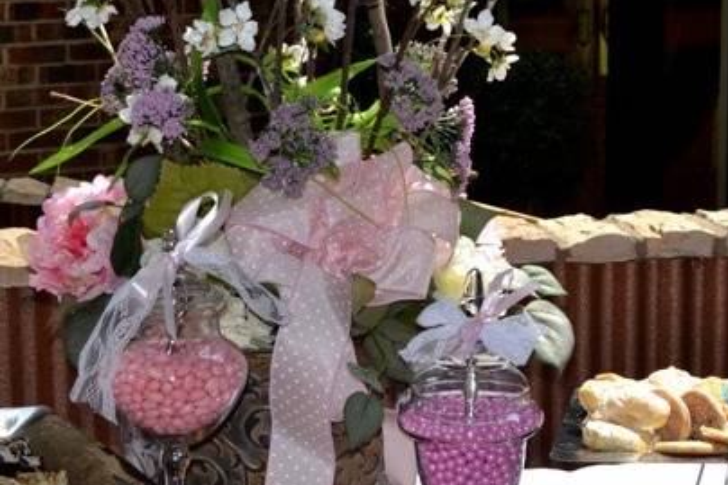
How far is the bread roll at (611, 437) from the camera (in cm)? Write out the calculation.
Edges: (582, 437), (649, 445)
Physical span ≈ 8.9 cm
Apparent span = √((649 − 582)² + (445 − 437)²) = 67 px
Focal length ≈ 2150 px
Distance = focal length × physical span ÷ apparent span = 2150 × 8.9 ÷ 67 = 285.6 cm
